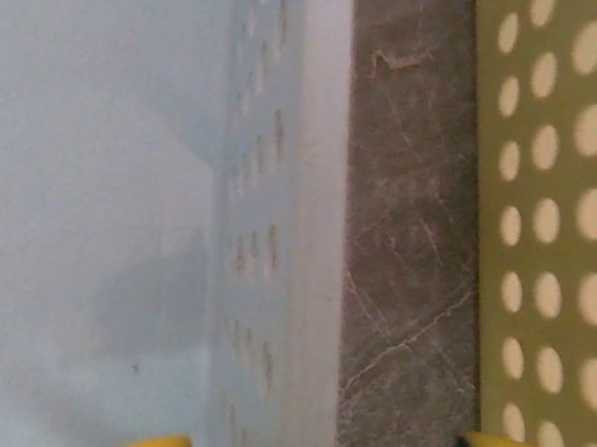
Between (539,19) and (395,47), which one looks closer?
(539,19)

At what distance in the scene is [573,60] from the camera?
0.12m

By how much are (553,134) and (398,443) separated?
0.273 feet

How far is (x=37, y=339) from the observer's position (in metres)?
0.14

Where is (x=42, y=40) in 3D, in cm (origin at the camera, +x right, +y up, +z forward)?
(-5.9, 4.2, 14.2)

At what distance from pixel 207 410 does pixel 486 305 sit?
0.07 meters

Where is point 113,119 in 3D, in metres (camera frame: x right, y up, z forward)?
(-0.043, 0.024, 0.144)

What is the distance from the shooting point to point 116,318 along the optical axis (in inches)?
5.57

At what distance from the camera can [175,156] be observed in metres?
0.15

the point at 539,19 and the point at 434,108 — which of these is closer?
the point at 539,19

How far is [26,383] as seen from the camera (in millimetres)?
137

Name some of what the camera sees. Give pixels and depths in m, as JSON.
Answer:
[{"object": "blue basket", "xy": [26, 179], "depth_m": 0.140}]

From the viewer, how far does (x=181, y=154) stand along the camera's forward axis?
0.15m

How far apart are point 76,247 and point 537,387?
107 millimetres

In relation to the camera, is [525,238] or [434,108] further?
[434,108]

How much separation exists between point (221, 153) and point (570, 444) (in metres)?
0.10

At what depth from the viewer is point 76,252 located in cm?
14.1

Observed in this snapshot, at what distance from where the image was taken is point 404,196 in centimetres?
15.4
